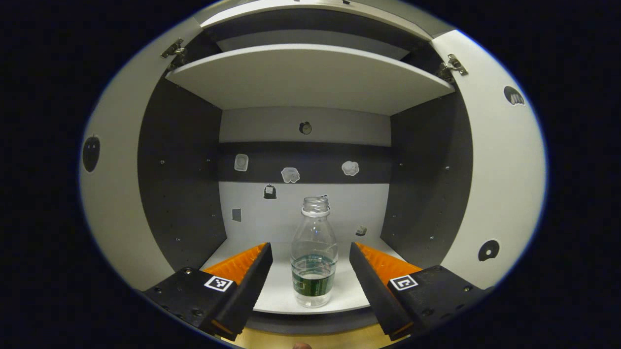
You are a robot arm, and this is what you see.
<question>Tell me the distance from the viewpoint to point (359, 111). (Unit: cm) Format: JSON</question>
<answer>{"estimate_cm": 38.5}</answer>
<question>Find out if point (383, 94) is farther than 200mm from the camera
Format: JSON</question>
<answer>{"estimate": true}</answer>
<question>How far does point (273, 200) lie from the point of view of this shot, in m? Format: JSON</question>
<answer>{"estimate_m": 0.395}</answer>
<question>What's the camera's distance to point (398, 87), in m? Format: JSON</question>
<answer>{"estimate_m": 0.210}</answer>
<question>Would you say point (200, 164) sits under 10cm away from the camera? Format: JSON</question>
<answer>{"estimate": false}</answer>
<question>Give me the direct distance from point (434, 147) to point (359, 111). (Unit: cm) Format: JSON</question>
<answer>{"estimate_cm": 23.1}</answer>
